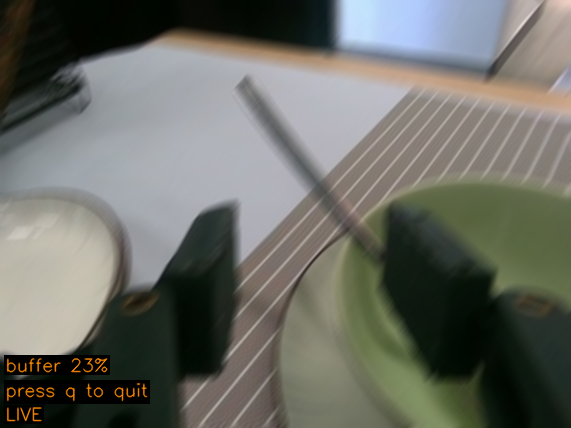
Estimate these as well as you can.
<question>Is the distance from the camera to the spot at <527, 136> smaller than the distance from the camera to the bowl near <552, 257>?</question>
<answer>No</answer>
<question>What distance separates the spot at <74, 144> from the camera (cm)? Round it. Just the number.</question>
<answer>39</answer>
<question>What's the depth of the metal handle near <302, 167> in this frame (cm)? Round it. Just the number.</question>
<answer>16</answer>
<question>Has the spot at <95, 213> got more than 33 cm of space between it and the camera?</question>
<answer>No</answer>
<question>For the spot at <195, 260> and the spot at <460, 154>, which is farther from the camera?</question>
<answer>spot at <460, 154></answer>
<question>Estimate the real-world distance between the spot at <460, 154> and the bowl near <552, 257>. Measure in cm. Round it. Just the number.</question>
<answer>15</answer>
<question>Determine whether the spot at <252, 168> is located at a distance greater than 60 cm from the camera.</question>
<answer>No</answer>
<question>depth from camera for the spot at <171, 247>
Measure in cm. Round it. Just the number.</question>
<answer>27</answer>
